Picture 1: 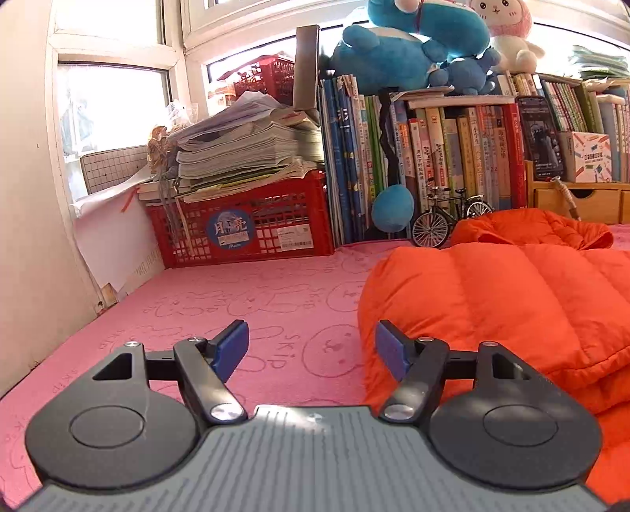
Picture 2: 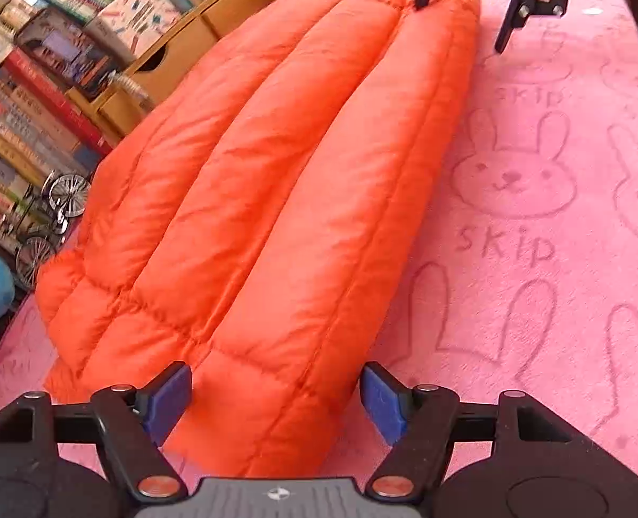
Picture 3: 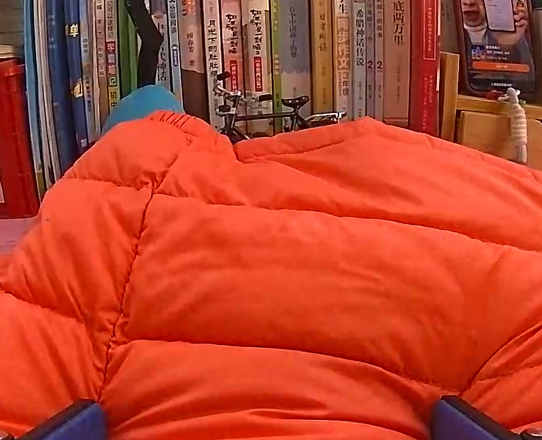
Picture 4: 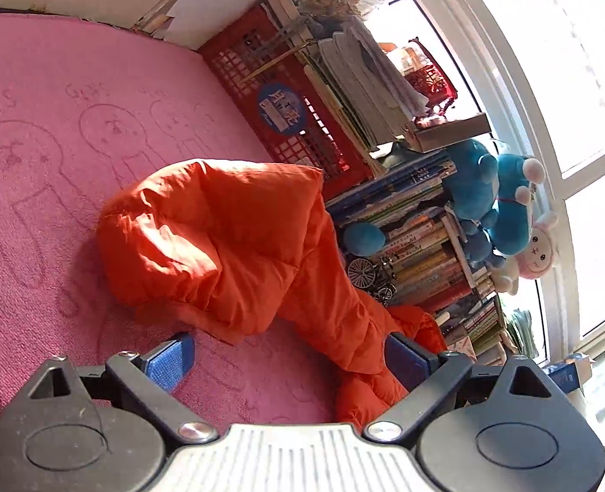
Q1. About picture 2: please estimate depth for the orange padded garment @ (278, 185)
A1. Estimated at 187mm.

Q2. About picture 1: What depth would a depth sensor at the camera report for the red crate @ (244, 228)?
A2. Roughly 513mm from the viewpoint.

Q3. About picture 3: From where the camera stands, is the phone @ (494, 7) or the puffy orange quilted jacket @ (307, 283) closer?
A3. The puffy orange quilted jacket is the nearer one.

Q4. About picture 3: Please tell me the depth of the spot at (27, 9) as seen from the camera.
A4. I'd say 356mm.

